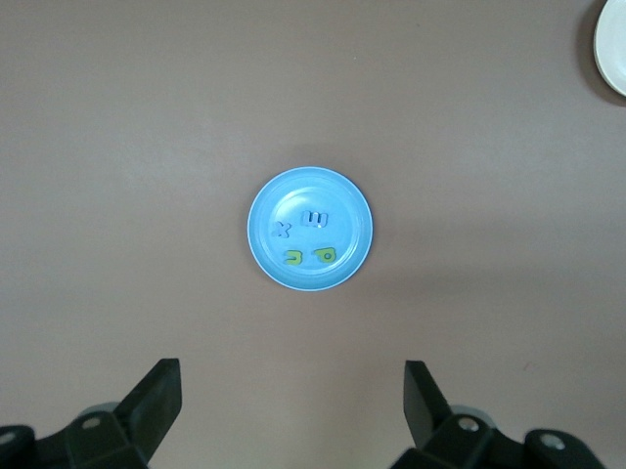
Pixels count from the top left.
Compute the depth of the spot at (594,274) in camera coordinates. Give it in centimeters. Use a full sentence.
The distance from the camera to the spot at (594,274) is 64.2 centimeters.
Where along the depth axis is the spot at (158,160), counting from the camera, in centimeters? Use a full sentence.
The z-distance from the camera to the spot at (158,160) is 61.4 centimeters.
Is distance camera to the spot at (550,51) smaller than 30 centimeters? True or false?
false
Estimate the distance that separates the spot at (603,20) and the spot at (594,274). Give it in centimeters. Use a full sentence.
The distance of the spot at (603,20) from the spot at (594,274) is about 40.1 centimeters.
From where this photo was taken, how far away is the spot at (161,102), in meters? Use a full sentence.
The distance between the lens and the spot at (161,102) is 0.602 meters.
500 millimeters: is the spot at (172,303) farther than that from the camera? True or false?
true
